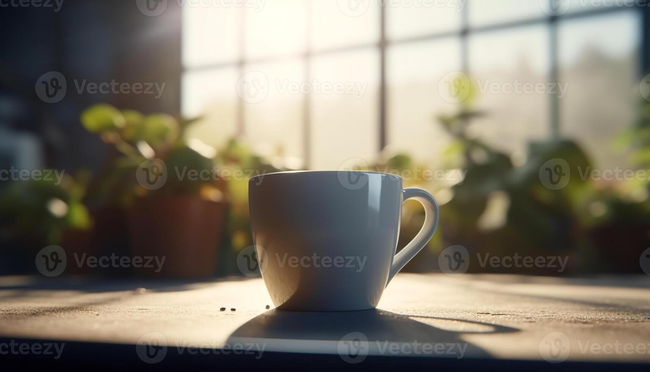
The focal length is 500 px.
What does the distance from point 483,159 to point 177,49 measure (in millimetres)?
2042

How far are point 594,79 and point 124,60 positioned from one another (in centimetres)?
231

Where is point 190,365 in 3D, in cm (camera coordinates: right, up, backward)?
(-6, -8, -24)

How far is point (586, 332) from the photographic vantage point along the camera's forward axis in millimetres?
296

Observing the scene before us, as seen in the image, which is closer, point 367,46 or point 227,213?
point 227,213

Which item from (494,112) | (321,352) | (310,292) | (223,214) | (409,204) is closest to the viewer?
(321,352)

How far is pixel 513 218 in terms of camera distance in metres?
1.28

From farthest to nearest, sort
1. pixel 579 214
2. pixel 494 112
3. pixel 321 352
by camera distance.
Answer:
pixel 494 112 > pixel 579 214 > pixel 321 352

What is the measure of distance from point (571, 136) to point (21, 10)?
7.70 feet

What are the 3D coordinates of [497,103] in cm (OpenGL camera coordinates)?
(81, 39, -234)

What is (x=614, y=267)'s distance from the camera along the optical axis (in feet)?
4.45

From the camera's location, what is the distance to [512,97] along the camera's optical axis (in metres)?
2.32

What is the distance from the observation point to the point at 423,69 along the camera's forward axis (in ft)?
8.22

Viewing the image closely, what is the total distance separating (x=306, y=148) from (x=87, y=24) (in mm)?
1200

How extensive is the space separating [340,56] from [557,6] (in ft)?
3.48

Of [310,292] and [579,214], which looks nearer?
[310,292]

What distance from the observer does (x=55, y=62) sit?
82.7 inches

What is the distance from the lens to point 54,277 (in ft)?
3.31

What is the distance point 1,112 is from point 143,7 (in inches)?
47.4

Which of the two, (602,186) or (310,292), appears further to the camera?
(602,186)

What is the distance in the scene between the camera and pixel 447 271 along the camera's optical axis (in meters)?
1.55

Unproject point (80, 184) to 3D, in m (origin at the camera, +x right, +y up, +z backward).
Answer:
(-0.63, 0.00, -1.27)

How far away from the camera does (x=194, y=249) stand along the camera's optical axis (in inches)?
35.4
